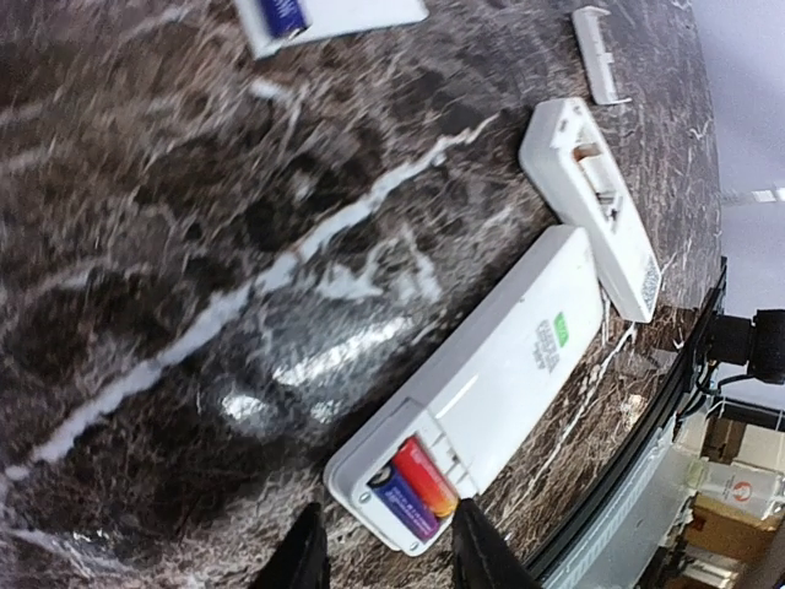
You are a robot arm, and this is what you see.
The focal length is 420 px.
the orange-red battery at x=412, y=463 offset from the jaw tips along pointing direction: 0.025 m
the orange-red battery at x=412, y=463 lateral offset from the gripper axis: Right by 0.006 m
